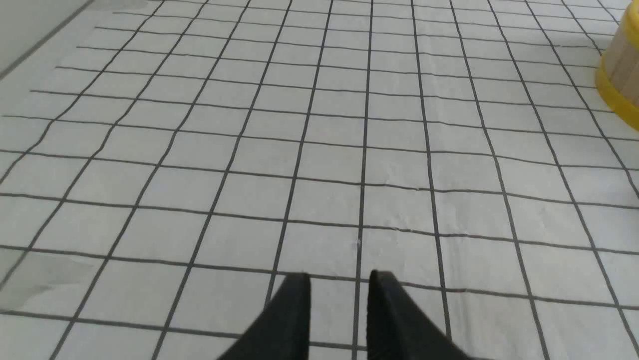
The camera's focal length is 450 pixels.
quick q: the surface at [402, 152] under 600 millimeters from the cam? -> Yes.
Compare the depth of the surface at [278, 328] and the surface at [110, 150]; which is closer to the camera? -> The surface at [278, 328].
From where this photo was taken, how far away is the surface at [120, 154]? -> Around 322 millimeters.
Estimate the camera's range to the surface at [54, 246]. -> Around 261 millimeters.
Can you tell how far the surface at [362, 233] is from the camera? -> Around 277 millimeters.
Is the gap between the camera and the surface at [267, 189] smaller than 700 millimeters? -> Yes.
